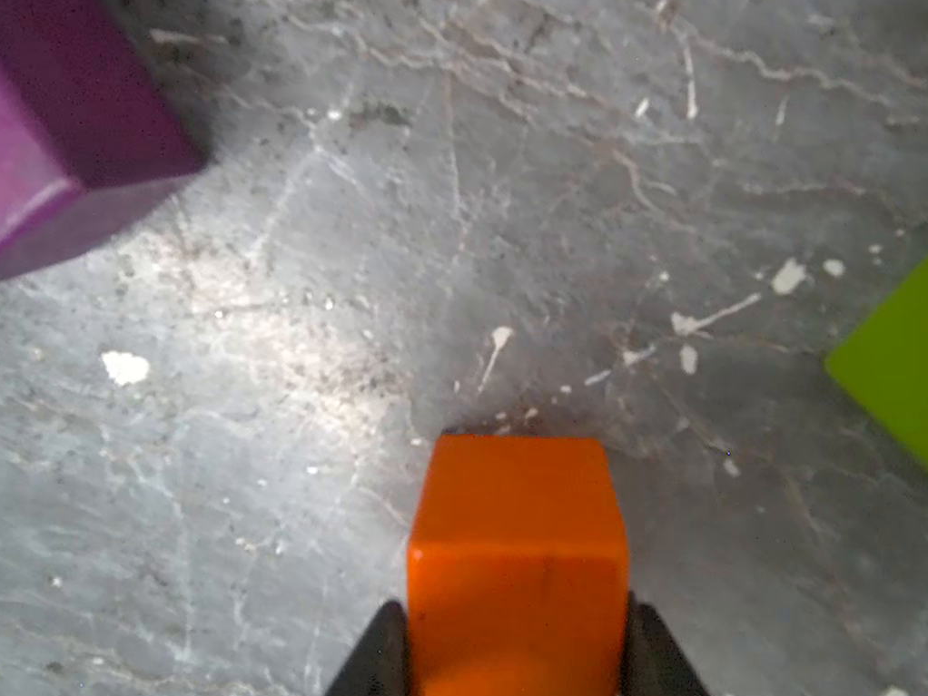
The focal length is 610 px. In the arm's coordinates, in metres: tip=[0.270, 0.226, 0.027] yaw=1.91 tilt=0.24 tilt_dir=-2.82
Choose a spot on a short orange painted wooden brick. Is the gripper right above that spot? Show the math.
Short orange painted wooden brick: at (517, 528)
Going straight down, the gripper lands at: (530, 630)
Offset right in the picture: about -0.002 m
Offset up in the picture: about 0.022 m
Picture right, in the arm's axes = (cos(yaw), sin(yaw)) = (cos(1.91), sin(1.91)) = (-0.333, 0.943)
Picture up, in the arm's axes = (-sin(yaw), cos(yaw)) = (-0.943, -0.333)
Move = offset right * picture right + offset up * picture up = -0.002 * (-0.333, 0.943) + 0.022 * (-0.943, -0.333) = (-0.020, -0.009) m
New position = tip + move = (0.270, 0.226) + (-0.020, -0.009) = (0.250, 0.217) m
Distance to move = sqrt((-0.020)^2 + (-0.009)^2) = 0.022 m
Lined up (within 0.02 m)? 0.022 >= 0.02, so no
